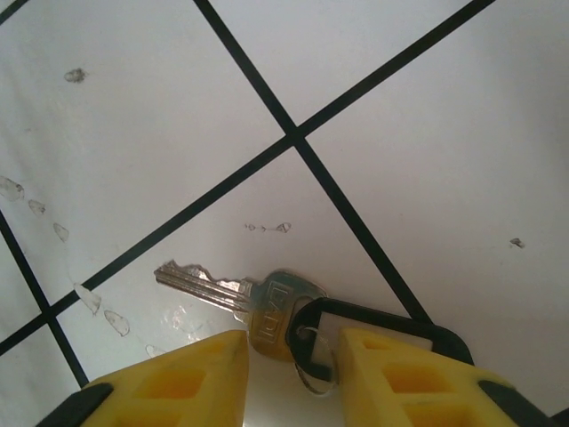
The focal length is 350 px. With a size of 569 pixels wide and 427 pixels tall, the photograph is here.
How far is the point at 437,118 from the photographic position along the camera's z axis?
0.10 meters

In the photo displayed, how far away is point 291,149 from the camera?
0.10m

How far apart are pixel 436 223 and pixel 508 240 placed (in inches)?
0.72

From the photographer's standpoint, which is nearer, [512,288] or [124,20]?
[512,288]

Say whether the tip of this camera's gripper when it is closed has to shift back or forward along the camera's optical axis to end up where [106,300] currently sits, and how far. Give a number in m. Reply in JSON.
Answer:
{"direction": "forward", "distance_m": 0.019}

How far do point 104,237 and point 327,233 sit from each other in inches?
2.83

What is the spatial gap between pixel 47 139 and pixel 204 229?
6.6 centimetres

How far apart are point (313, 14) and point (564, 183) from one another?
0.08 metres

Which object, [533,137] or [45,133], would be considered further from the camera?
[45,133]

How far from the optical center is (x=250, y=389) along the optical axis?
10.2cm

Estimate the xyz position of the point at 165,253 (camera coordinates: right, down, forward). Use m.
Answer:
(-0.037, 0.011, 0.109)

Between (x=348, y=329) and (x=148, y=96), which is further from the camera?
(x=148, y=96)

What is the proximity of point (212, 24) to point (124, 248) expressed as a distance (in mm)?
76

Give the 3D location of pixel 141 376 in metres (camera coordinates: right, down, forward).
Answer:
(-0.027, 0.030, 0.067)

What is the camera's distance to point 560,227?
8.9 cm

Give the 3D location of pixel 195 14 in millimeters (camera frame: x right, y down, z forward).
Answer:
(-28, -65, 111)

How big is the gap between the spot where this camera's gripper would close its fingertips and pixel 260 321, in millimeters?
13

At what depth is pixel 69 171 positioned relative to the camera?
11.7 cm

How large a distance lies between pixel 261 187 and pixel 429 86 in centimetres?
5.5

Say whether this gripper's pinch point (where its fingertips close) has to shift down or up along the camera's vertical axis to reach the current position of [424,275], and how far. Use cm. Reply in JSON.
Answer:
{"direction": "up", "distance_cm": 1.9}

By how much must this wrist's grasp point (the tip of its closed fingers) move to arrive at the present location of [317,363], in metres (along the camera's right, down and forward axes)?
(0.007, 0.006, 0.004)

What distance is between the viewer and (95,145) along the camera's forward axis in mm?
116

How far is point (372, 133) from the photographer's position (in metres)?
0.10

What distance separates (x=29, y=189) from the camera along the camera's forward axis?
0.12 m

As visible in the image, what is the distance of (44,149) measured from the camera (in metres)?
0.12
